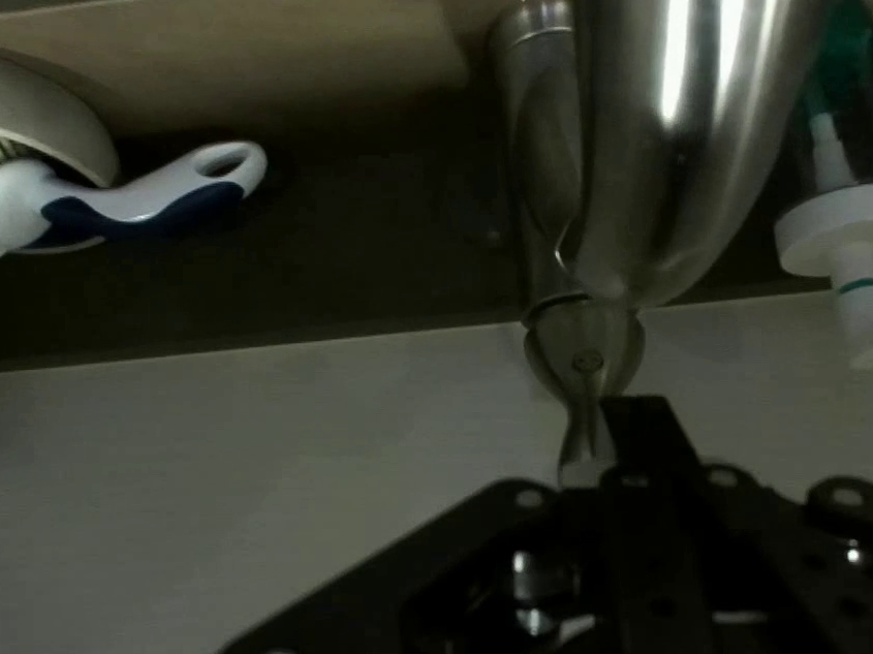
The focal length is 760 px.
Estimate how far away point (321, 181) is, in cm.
43.2
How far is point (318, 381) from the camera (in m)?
0.43
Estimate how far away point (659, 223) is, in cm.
14.7
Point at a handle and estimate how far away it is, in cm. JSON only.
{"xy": [195, 187], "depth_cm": 37.0}
